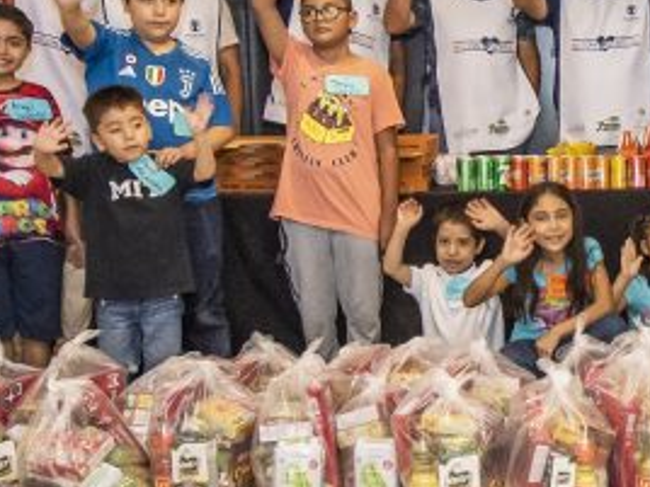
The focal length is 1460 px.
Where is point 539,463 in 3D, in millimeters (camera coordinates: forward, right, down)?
(3807, 559, 582)

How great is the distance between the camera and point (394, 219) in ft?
17.4

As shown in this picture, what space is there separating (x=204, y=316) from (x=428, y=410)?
177 cm

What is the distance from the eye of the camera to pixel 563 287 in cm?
498

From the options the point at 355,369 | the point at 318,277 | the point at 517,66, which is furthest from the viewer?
the point at 517,66

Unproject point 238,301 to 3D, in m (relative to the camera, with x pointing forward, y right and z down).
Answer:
(5.81, -0.32, 0.23)

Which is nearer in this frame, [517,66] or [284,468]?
[284,468]

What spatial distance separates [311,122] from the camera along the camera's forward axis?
527cm

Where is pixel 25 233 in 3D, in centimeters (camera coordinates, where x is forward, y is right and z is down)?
(538, -100, -3)

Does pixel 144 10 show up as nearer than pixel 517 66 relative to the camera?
Yes

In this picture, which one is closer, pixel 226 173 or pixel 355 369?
pixel 355 369

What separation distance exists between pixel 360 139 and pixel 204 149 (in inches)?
20.9

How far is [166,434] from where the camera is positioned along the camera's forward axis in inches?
167

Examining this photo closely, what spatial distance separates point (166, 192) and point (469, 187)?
3.64ft

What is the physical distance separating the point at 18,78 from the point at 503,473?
8.76 feet

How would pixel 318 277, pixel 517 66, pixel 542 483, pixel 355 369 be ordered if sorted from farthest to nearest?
pixel 517 66 → pixel 318 277 → pixel 355 369 → pixel 542 483

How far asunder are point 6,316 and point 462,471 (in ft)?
7.31

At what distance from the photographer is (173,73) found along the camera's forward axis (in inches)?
214

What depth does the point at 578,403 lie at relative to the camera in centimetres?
388

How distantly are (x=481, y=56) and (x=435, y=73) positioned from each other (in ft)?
1.00

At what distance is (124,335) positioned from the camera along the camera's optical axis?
5232 millimetres

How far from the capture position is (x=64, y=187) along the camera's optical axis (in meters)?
5.10

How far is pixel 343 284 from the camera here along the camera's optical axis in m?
5.31
